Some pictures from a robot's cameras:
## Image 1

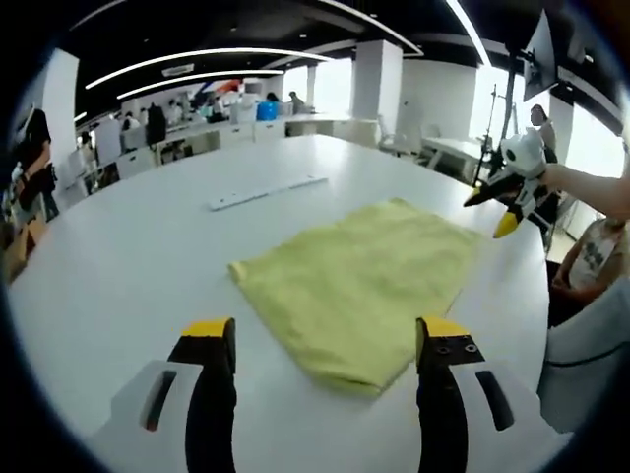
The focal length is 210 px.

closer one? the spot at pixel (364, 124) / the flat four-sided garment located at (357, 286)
The flat four-sided garment located at (357, 286) is the nearer one.
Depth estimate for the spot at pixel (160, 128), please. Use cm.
Close to 135.9cm.
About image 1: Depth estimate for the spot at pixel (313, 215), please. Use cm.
36.2cm from the camera.
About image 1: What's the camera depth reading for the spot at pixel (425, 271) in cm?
The camera is 25.5cm from the spot at pixel (425, 271).
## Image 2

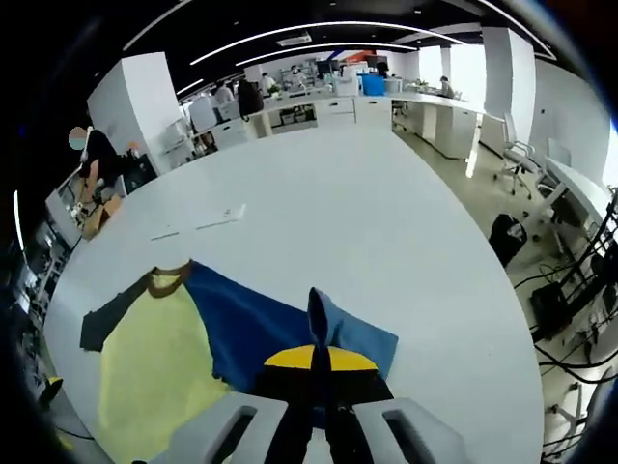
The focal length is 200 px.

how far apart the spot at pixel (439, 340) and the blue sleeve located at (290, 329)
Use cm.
~16.5cm
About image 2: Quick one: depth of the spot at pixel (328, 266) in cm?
Roughly 27.5cm from the viewpoint.
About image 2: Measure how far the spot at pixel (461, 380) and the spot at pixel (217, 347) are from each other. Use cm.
Somewhere around 27.5cm.
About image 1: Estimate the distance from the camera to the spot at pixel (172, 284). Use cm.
The spot at pixel (172, 284) sits about 20.7cm away.
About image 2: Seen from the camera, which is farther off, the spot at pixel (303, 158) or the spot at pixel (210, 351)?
I'd go with the spot at pixel (303, 158).
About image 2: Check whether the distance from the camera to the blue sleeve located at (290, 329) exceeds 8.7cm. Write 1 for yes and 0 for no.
1
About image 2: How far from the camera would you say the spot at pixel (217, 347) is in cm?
Approximately 20.4cm.
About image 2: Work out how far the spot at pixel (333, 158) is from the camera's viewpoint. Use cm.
Roughly 51.2cm from the viewpoint.
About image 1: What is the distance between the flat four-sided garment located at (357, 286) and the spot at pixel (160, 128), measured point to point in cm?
222.8cm
